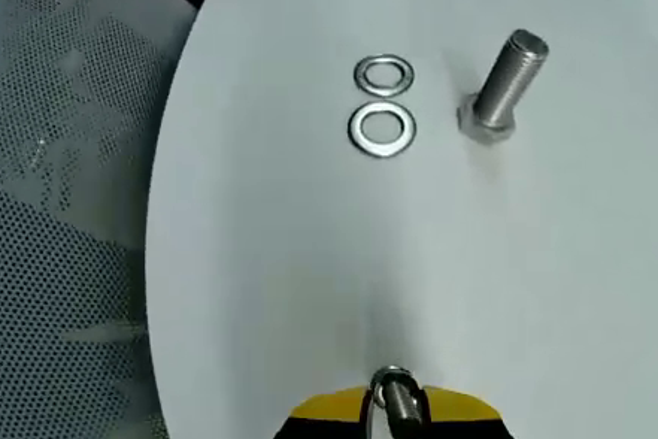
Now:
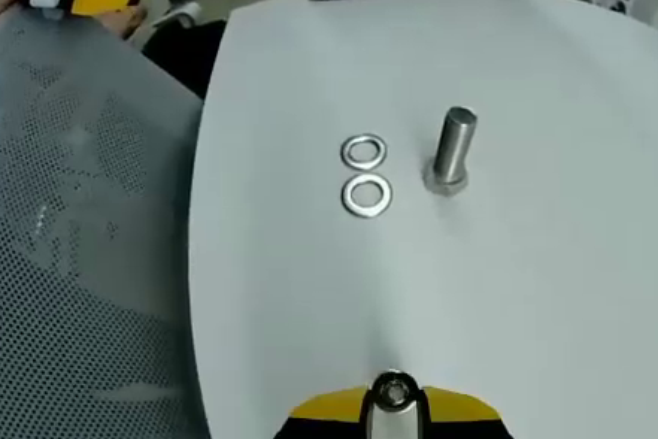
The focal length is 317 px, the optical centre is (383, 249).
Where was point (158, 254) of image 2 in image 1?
[123, 185]
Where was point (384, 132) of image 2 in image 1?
[412, 56]
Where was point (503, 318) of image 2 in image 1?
[532, 308]
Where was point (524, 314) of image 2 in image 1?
[555, 306]
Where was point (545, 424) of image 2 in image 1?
[553, 437]
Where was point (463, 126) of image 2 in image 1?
[529, 55]
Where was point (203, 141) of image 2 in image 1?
[191, 52]
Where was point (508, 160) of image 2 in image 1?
[556, 117]
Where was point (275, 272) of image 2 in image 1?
[254, 215]
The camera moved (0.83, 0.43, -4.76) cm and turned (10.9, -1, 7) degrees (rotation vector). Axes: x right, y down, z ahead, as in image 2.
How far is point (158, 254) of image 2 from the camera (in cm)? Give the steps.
Same point in image 1: (123, 185)
Lens distortion: too large to triangulate
Estimated depth ≈ 20.9 cm
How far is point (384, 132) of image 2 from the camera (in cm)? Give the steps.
Same point in image 1: (412, 56)
Lens distortion: too large to triangulate
Estimated depth ≈ 24.7 cm
